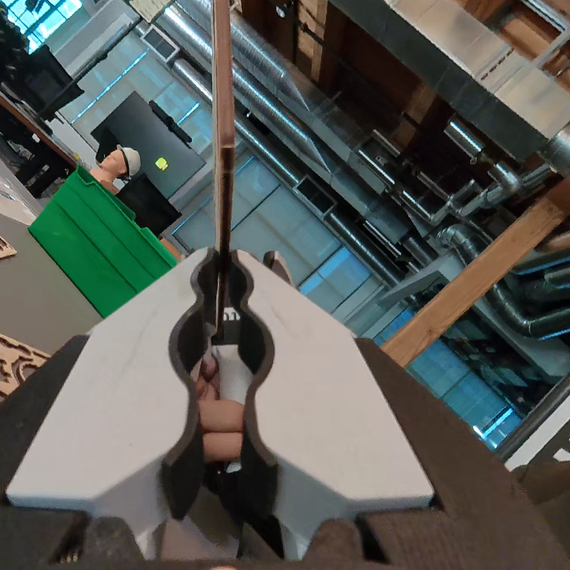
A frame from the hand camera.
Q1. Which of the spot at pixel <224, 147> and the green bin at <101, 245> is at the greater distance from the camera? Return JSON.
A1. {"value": "green bin at <101, 245>"}

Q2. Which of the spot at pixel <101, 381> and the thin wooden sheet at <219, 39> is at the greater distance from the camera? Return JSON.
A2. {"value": "thin wooden sheet at <219, 39>"}

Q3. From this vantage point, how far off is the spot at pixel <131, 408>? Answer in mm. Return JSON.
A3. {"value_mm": 75}

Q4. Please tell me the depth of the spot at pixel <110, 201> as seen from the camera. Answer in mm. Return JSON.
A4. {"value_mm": 499}

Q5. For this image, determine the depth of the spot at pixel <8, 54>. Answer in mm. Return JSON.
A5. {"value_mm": 2139}

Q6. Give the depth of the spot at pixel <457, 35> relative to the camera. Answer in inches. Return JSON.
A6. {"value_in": 103.5}

